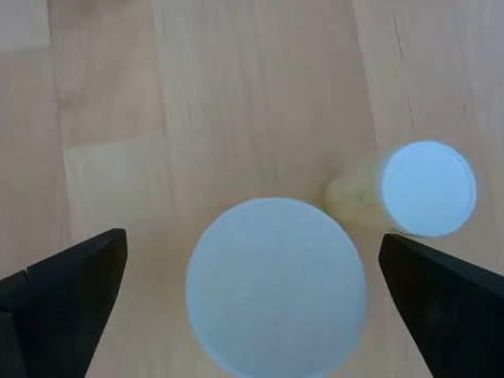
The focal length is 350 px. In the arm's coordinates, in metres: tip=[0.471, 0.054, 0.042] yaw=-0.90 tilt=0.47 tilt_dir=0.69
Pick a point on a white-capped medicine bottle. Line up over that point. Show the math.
White-capped medicine bottle: at (276, 287)
Spot straight below the gripper: (254, 248)
Offset right in the image ≈ 0.002 m
Offset up in the image ≈ -0.008 m
Image right, in the arm's axes = (cos(yaw), sin(yaw)) = (cos(-0.90), sin(-0.90)) = (0.622, -0.783)
Image up, in the arm's axes = (-sin(yaw), cos(yaw)) = (0.783, 0.622)
Move = offset right × image right + offset up × image up = 0.002 × (0.622, -0.783) + (-0.008) × (0.783, 0.622) = (-0.005, -0.007) m
Target = tip + move = (0.471, 0.054) + (-0.005, -0.007) = (0.466, 0.047) m
Length of the move = √((-0.005)² + (-0.007)²) = 0.009 m
Lined up before the move (within 0.02 m)? 0.009 < 0.02, so yes
